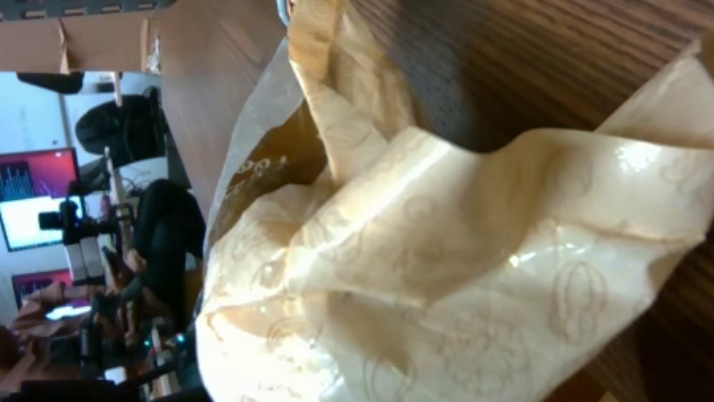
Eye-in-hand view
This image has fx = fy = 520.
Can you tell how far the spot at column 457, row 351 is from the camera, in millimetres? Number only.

69

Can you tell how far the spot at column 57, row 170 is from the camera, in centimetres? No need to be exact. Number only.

309

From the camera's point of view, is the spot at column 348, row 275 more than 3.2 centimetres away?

Yes.

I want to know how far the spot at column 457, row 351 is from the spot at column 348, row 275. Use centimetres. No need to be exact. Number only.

2

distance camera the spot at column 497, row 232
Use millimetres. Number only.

69

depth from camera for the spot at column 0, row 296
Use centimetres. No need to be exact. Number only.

334

